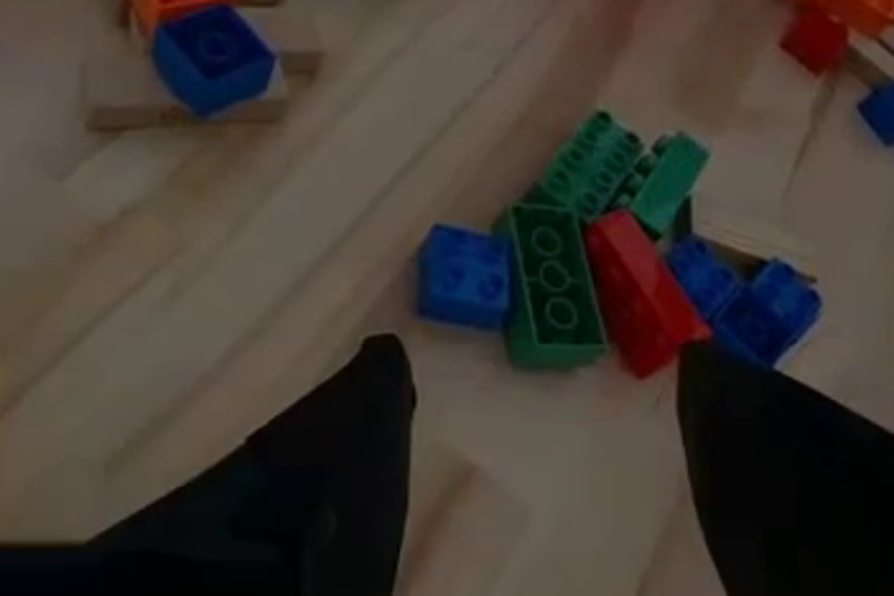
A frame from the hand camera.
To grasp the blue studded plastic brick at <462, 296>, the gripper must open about 1.4 in.
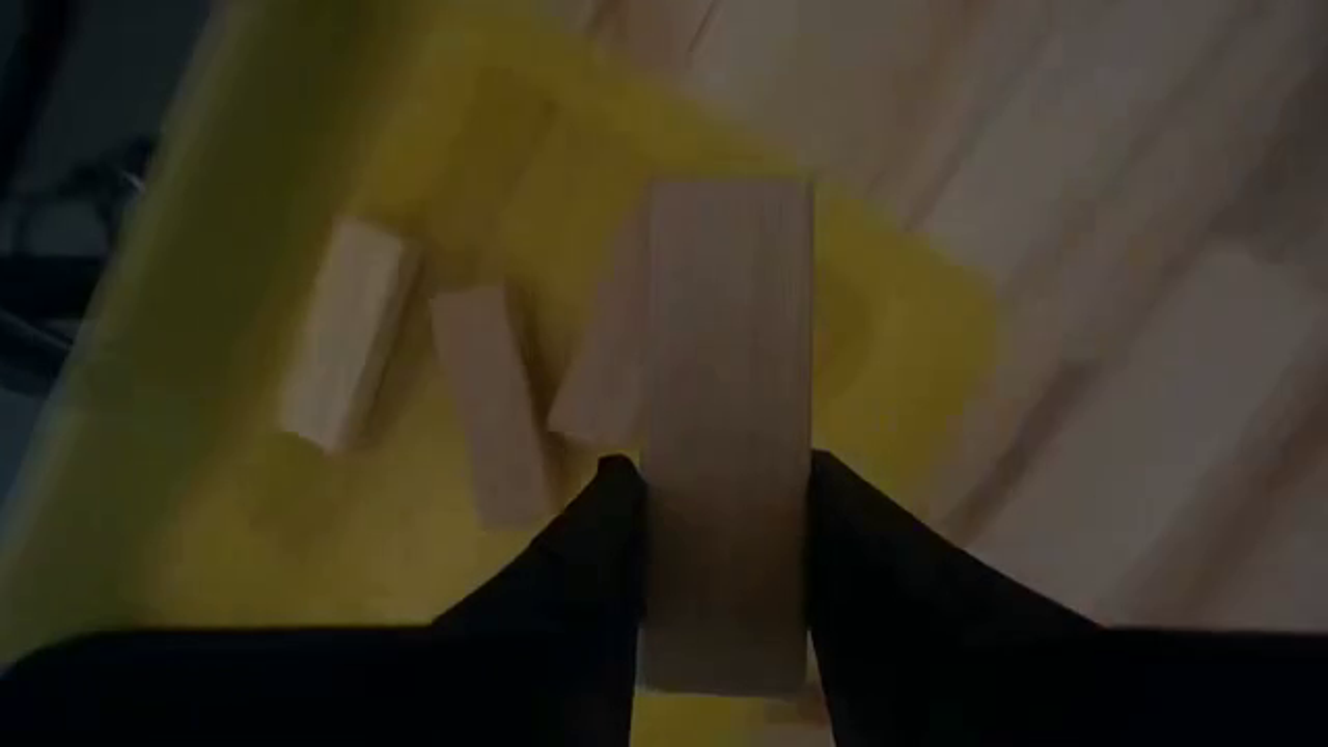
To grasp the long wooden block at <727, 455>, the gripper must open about 0.9 in.
